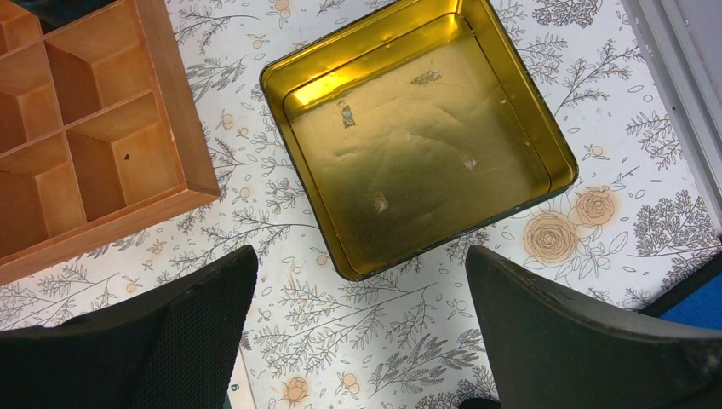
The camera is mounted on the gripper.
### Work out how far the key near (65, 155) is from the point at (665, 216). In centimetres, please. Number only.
not found

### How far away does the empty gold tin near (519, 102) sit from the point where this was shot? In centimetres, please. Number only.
27.1

